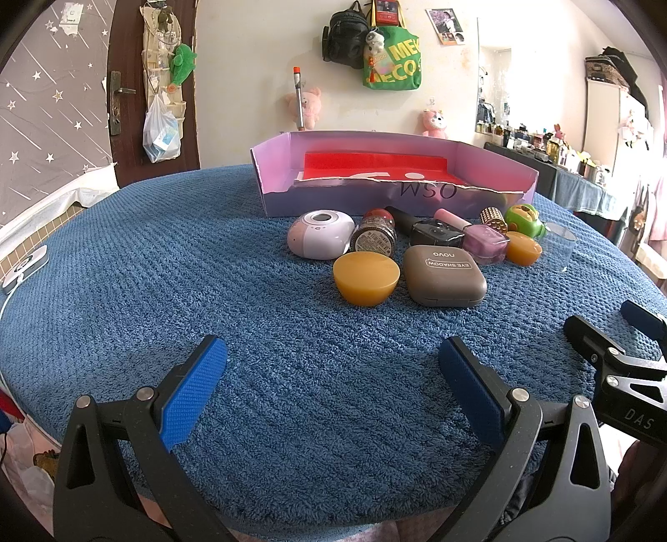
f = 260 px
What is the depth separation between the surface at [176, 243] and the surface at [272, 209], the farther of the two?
0.034 m.
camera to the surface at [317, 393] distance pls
0.095 m.
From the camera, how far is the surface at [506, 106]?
1.220 m.
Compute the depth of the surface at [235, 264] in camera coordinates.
0.173 m.
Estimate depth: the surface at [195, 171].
0.483 m.
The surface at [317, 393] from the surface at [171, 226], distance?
0.235 m.
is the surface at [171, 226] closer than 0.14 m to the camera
No.
